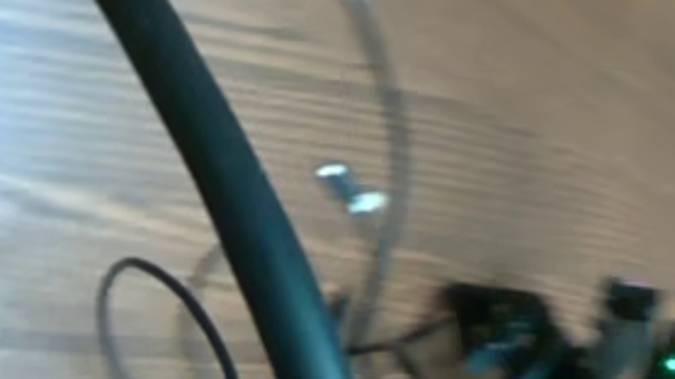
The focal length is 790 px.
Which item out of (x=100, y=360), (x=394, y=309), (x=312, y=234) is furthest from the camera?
(x=394, y=309)

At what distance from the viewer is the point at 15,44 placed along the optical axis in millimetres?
387

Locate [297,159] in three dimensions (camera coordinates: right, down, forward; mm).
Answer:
(-24, -19, 501)

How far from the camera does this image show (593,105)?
0.73m

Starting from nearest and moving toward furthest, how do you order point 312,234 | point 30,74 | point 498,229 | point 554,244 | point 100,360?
point 30,74 < point 100,360 < point 312,234 < point 498,229 < point 554,244

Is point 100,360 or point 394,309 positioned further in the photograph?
point 394,309

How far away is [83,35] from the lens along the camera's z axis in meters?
0.41

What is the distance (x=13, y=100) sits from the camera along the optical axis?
0.39 meters

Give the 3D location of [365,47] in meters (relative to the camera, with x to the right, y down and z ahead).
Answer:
(0.020, -0.095, 0.533)

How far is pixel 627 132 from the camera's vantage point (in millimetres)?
776

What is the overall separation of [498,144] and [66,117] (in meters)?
0.35

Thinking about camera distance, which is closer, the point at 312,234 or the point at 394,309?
the point at 312,234

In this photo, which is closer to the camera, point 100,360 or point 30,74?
point 30,74

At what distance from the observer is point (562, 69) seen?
691 mm

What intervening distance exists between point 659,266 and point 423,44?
440 millimetres

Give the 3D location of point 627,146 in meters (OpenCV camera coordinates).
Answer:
(0.296, -0.043, 0.778)

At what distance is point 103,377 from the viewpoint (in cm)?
42.6

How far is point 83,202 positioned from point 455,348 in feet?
1.06

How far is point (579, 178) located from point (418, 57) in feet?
0.80

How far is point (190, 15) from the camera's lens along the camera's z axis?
0.45m

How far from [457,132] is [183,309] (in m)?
0.26

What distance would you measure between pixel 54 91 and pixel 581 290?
0.52 m

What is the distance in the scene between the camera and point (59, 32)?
1.312 ft
